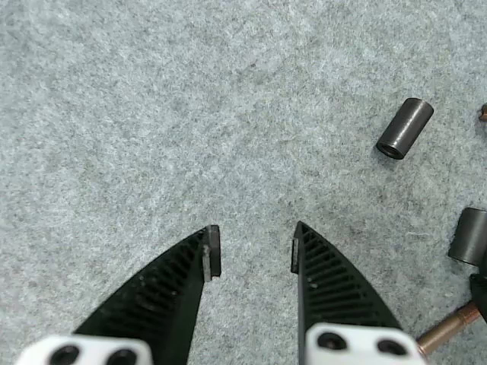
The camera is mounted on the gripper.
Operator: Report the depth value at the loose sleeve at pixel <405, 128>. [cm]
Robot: 18.4 cm.
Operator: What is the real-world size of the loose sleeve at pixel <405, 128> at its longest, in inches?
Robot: 1.3 in.
